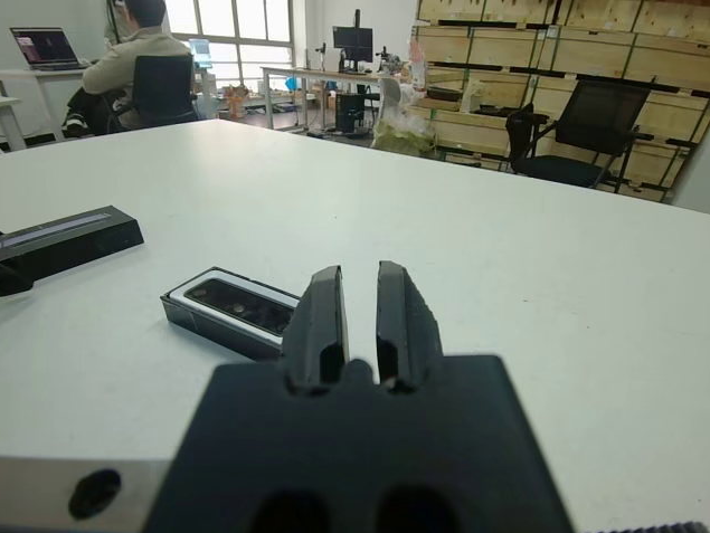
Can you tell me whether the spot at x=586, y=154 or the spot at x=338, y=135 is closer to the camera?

The spot at x=586, y=154

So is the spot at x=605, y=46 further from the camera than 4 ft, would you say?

Yes

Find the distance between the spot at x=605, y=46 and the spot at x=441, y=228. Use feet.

8.5 ft

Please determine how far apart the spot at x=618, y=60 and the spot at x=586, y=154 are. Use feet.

1.9 ft

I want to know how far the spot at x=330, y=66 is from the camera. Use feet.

12.3 ft

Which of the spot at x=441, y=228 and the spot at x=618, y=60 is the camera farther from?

The spot at x=618, y=60

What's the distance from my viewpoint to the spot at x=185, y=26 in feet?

11.9 ft

